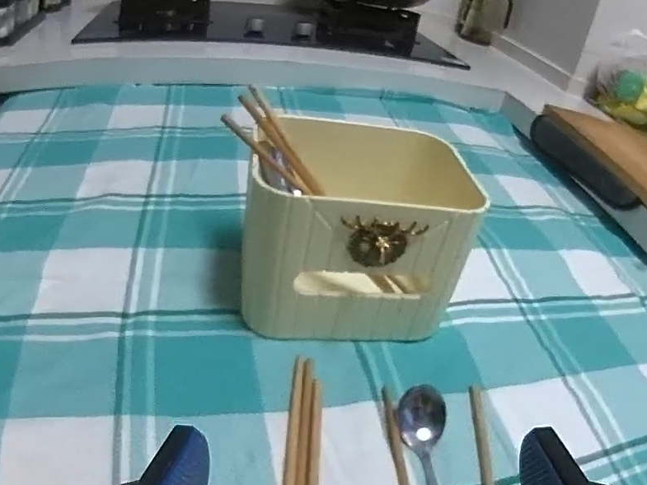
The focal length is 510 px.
Input: Is the teal checked cloth nearer the camera than the cutting board near <628, 151>, or is it the reverse?
Output: the teal checked cloth
Input: From this photo, how wide is the cream utensil box near <367, 259>?
Output: 15.4 centimetres
